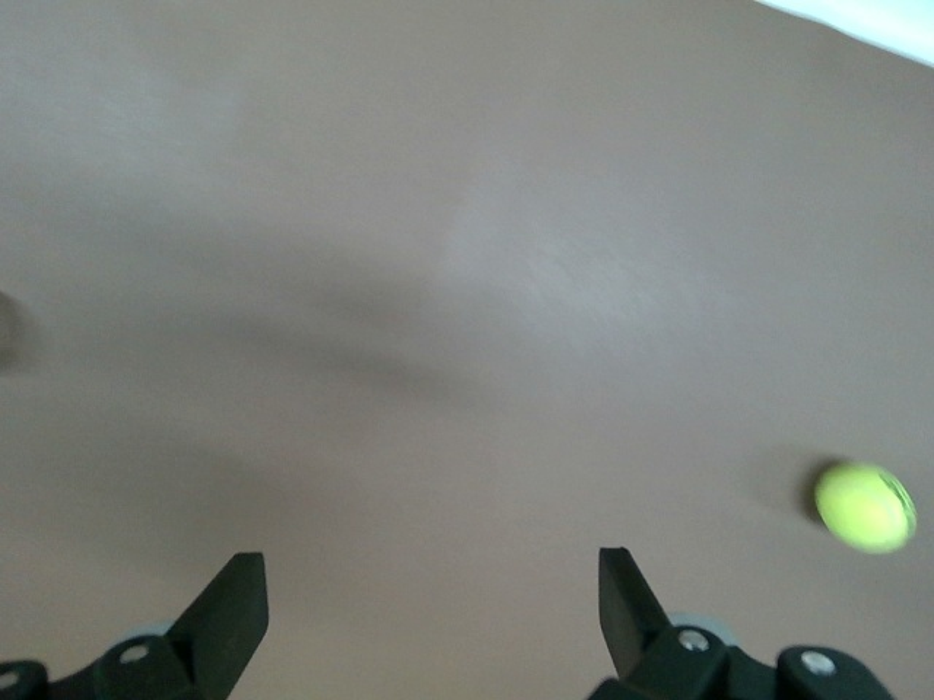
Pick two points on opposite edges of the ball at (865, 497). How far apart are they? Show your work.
Real span: about 6.9 cm
Edges: (838, 539), (884, 470)
Span in pixels = sqrt((884 - 838)^2 + (539 - 470)^2) = 83 px
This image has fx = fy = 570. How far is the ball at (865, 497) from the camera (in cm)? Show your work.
Distance = focal length * real span / span in pixels = 570 * 6.9 / 83 = 47.4 cm
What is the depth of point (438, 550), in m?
0.518
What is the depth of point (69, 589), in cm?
53.0
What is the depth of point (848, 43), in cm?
45.2
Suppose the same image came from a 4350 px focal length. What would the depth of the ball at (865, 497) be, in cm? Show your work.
Distance = focal length * real span / span in pixels = 4350 * 6.9 / 83 = 361.6 cm
